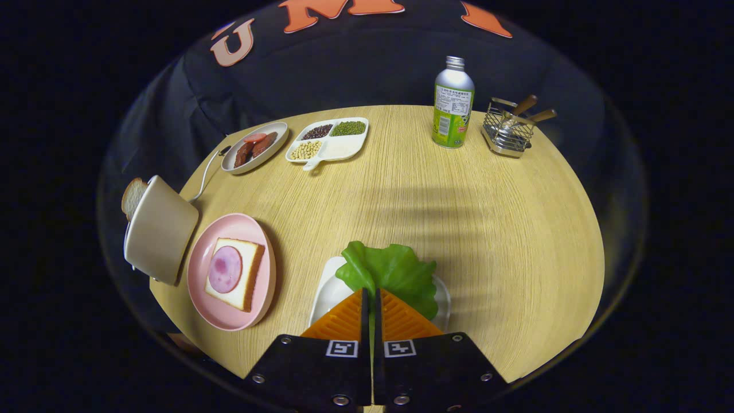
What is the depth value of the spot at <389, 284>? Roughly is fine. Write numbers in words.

Fifteen centimetres.

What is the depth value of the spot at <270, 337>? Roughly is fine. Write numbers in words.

Seventeen centimetres.

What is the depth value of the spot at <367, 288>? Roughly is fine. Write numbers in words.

Fourteen centimetres.

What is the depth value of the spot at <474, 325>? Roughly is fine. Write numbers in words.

Fifteen centimetres.

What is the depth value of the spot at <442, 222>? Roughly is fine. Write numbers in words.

Twenty-three centimetres.

